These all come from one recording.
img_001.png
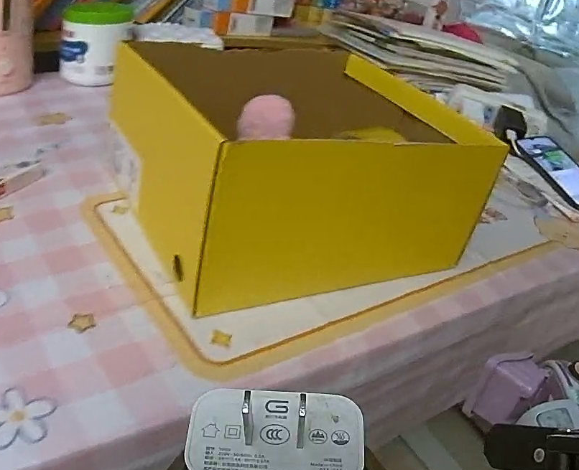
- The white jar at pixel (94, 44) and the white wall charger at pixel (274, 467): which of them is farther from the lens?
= white jar
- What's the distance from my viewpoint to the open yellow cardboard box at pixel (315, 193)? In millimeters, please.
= 322
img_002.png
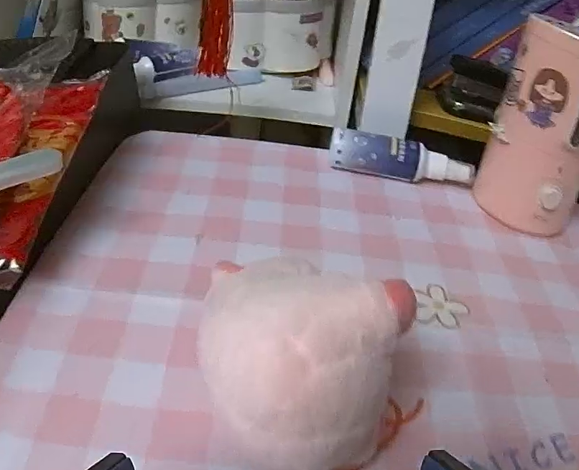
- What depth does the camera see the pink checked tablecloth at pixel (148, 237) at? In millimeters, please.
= 345
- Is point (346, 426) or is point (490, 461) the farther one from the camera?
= point (490, 461)
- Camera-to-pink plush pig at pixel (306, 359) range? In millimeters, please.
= 179
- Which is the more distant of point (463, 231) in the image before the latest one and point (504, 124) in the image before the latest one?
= point (504, 124) in the image before the latest one
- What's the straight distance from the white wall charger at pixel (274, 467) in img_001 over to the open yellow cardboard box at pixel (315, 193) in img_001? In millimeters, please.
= 224
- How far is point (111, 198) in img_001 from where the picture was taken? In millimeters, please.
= 435
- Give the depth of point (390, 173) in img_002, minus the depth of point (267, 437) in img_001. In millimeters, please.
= 320
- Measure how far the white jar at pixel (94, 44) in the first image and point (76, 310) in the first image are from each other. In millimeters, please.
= 446
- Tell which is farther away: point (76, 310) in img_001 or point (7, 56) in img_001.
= point (7, 56) in img_001
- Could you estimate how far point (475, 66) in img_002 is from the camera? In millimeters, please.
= 478
